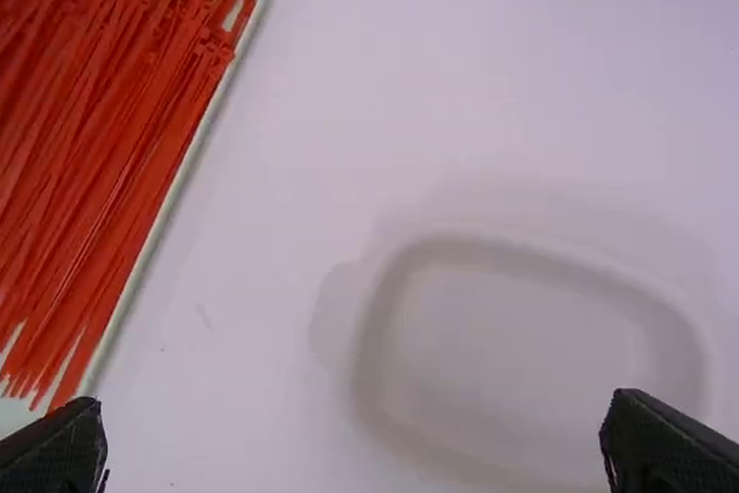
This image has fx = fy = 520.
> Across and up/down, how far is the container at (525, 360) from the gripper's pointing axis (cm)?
You'd move 10.2 centimeters to the right and 13.4 centimeters down.
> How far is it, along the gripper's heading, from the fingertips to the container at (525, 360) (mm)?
Looks like 179 millimeters.
